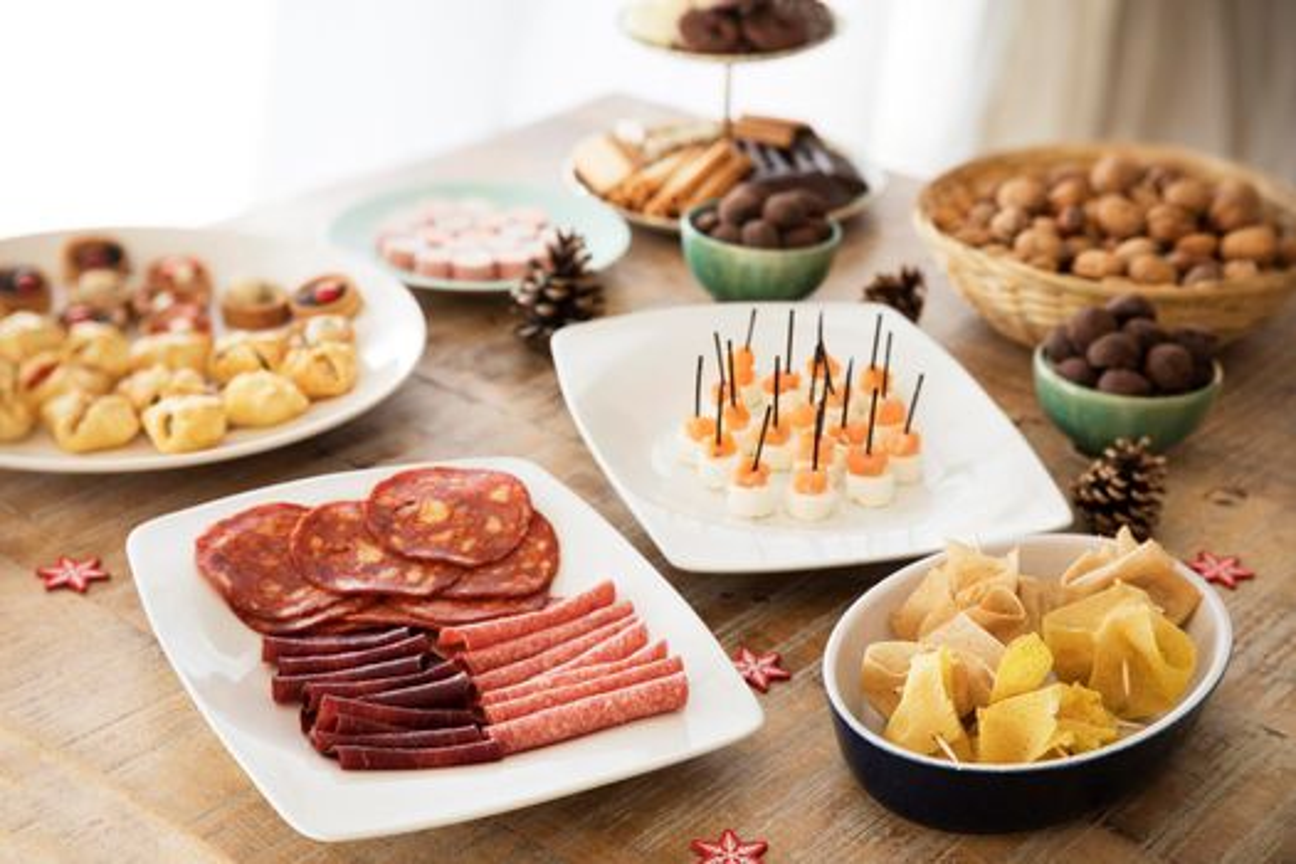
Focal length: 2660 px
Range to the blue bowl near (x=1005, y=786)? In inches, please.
46.8
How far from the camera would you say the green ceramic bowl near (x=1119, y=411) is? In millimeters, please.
1487
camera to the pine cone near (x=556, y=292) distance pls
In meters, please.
1.642
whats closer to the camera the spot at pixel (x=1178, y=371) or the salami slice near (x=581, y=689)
salami slice near (x=581, y=689)
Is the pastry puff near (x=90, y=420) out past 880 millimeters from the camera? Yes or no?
Yes
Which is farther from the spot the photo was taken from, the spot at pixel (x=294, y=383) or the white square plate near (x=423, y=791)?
spot at pixel (x=294, y=383)
